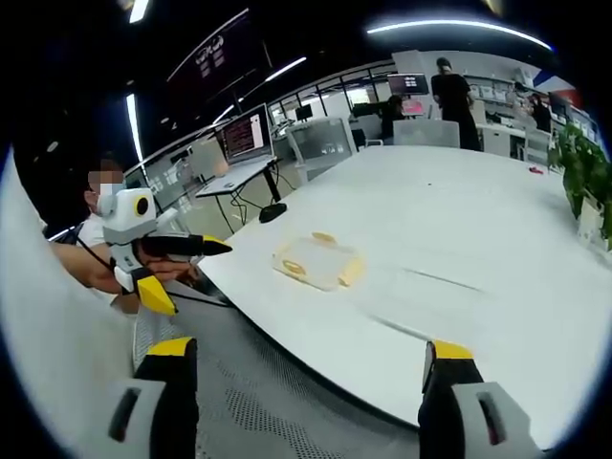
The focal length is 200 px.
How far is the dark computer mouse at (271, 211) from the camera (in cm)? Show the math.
Real size ≈ 9.3 cm
Opposite edges: (259, 218), (285, 205)
Size in the image = √((285 - 259)² + (218 - 205)²) = 29 px
Depth = focal length · real size / size in the image = 200 · 9.3 / 29 = 64.1 cm
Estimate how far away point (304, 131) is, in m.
1.226
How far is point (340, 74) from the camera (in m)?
3.084
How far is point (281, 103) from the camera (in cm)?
389.0
